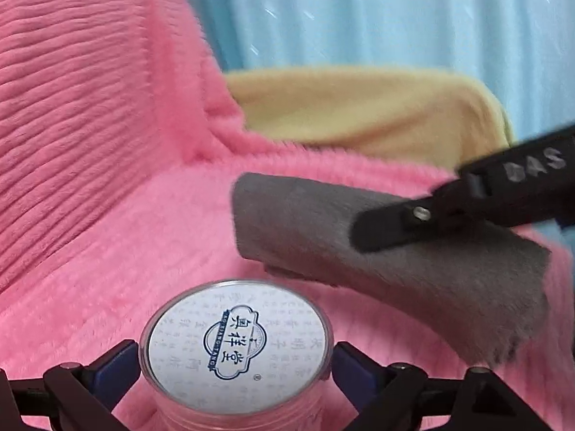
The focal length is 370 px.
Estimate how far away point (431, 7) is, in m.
0.492
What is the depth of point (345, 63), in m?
0.614
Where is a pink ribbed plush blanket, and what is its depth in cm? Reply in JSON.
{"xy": [49, 144], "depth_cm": 36.9}
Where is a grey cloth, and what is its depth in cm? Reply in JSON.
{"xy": [474, 285], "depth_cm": 13.9}
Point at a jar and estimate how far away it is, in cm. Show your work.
Position in the image: (235, 358)
Endpoints: (140, 357), (330, 369)
Size in pixels = √((330 - 140)² + (369 - 357)²) = 190 px
Physical size ≈ 6.9 cm
Depth = focal length × physical size / size in pixels = 370 × 6.9 / 190 = 13.4 cm
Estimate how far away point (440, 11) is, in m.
0.485
